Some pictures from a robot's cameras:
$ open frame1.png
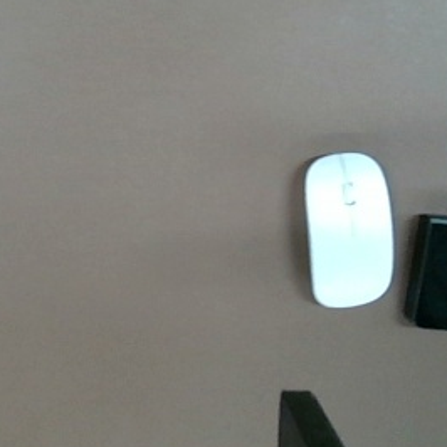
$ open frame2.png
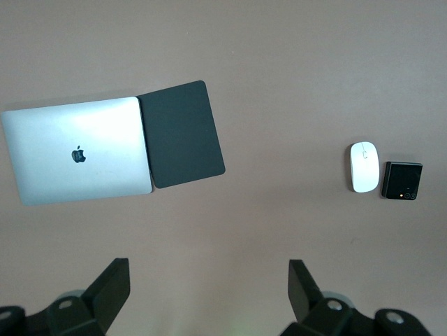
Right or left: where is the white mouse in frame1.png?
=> right
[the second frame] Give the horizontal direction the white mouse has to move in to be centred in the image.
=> left
